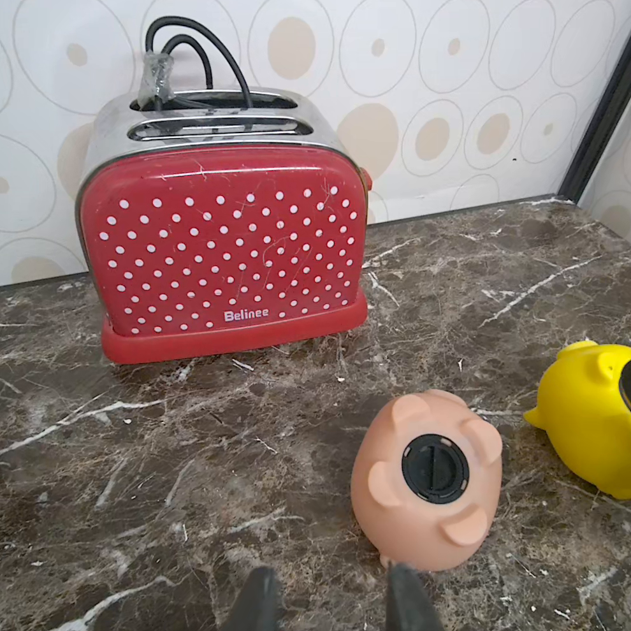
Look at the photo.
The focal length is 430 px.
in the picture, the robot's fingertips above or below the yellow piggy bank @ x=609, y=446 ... below
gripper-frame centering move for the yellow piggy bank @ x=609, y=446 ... right by 217 mm, down by 124 mm
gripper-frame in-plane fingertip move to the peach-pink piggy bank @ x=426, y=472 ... right by 64 mm, down by 106 mm
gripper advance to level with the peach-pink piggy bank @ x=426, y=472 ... 154 mm
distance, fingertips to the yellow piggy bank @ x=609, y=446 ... 321 mm
